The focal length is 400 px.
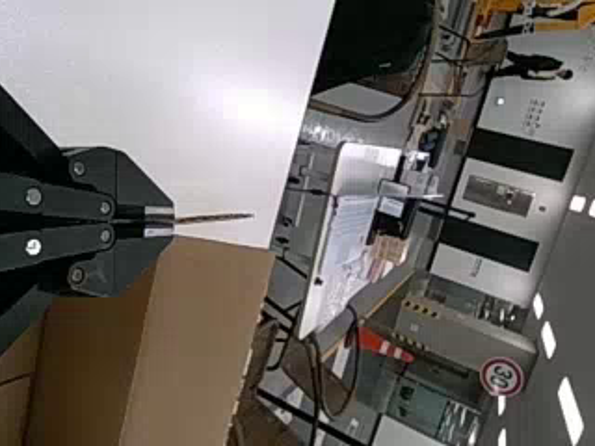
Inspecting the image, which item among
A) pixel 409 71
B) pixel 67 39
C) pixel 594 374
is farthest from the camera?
pixel 594 374

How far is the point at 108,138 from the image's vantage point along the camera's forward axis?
344mm

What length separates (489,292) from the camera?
30.001 ft

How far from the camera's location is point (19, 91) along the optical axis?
0.916 feet

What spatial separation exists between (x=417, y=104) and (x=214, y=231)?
432.5cm

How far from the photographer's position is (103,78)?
0.322m

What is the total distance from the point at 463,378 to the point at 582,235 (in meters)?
4.688

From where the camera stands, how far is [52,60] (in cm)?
28.8

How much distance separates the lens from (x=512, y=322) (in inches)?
354.04

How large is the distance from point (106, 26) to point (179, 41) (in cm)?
7.0

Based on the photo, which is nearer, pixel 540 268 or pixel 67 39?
pixel 67 39

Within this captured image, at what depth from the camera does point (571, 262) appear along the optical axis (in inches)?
266.38

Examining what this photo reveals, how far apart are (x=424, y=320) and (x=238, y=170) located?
26.569 feet

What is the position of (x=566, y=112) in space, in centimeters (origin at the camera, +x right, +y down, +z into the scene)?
(568.4, -235.0, 796.0)

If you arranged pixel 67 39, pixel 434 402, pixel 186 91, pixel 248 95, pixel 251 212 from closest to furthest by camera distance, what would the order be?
pixel 67 39 → pixel 186 91 → pixel 248 95 → pixel 251 212 → pixel 434 402

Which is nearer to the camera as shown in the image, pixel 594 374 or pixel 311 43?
pixel 311 43

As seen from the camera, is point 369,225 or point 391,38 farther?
point 369,225

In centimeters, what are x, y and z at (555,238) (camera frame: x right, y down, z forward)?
(572.6, 35.5, 841.4)

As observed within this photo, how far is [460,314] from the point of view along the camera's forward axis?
7.858 metres

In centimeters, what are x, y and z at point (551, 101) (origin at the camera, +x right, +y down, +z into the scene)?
(541.5, -260.8, 806.0)

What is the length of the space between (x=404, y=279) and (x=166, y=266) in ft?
26.439

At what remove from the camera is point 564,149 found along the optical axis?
26.577ft

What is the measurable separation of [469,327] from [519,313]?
7.605 feet
